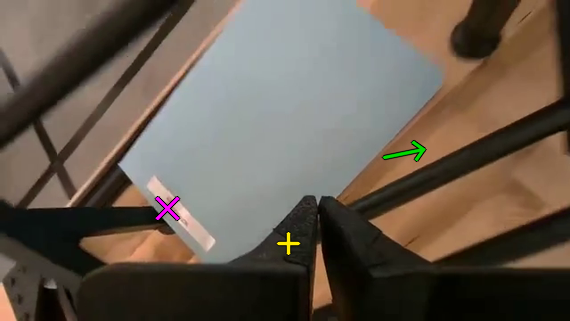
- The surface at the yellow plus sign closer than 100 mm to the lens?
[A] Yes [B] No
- A
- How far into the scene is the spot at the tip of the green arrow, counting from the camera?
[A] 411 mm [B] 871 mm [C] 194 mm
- C
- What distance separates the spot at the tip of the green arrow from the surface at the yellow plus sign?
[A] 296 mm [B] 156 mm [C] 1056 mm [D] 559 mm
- B
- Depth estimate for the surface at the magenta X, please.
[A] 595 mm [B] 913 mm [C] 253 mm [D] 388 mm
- C
